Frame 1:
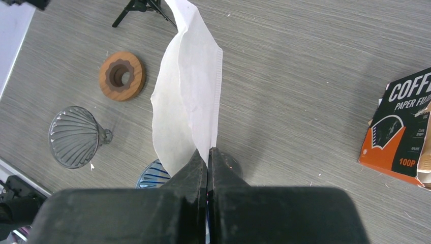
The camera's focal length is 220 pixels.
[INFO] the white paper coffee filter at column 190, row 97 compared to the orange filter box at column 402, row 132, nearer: the white paper coffee filter
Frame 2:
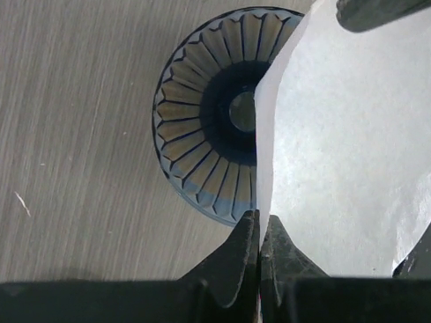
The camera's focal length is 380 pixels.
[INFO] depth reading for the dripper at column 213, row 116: 8.3 inches
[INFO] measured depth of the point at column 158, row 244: 14.9 inches
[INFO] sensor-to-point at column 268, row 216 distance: 5.2 inches
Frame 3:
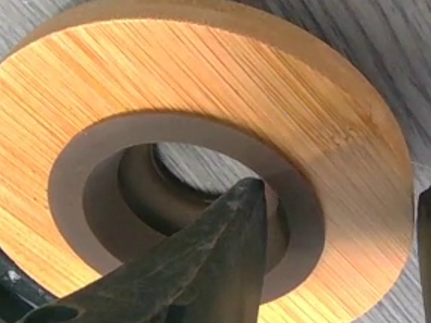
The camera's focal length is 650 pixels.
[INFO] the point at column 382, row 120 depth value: 5.0 inches
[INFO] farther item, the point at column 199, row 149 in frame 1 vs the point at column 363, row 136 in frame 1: the point at column 363, row 136 in frame 1
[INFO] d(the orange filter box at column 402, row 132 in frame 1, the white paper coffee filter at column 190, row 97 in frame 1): 10.9 inches
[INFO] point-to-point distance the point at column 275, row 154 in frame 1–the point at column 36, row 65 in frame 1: 23.2 inches
